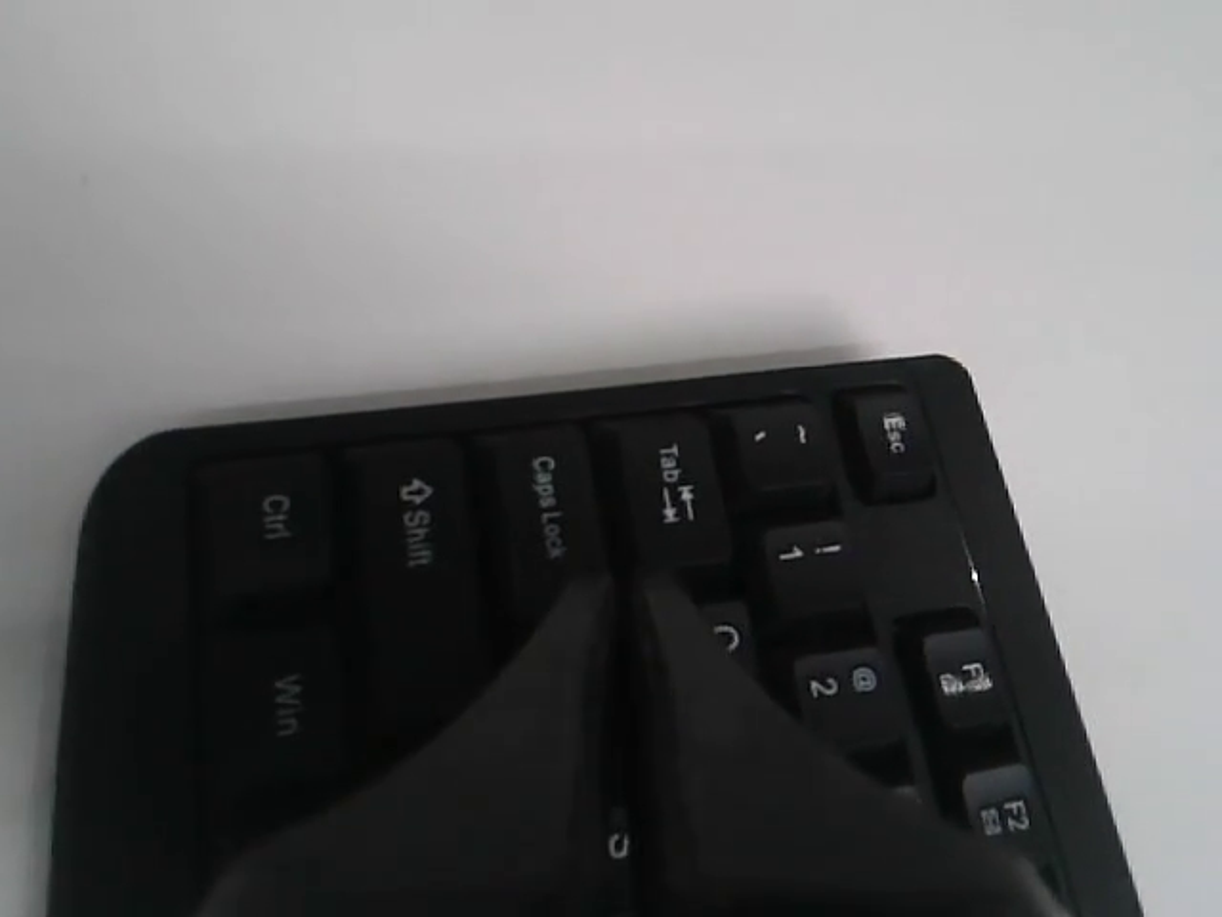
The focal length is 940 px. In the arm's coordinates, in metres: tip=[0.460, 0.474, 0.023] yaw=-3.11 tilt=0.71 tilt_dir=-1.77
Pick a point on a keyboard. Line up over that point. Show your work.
Keyboard: at (302, 593)
Spot straight below the gripper: (579, 694)
Offset right in the picture ~ -0.042 m
Offset up in the picture ~ 0.012 m
Picture right, in the arm's axes = (cos(yaw), sin(yaw)) = (cos(-3.11), sin(-3.11)) = (-1.000, -0.032)
Picture up, in the arm's axes = (-sin(yaw), cos(yaw)) = (0.032, -1.000)
Move = offset right * picture right + offset up * picture up = -0.042 * (-1.000, -0.032) + 0.012 * (0.032, -1.000) = (0.042, -0.011) m
New position = tip + move = (0.460, 0.474) + (0.042, -0.011) = (0.502, 0.463) m
Length of the move = sqrt(0.042**2 + (-0.011)**2) = 0.043 m
Already lined up (within 0.02 m)? 0.043 >= 0.02, so no
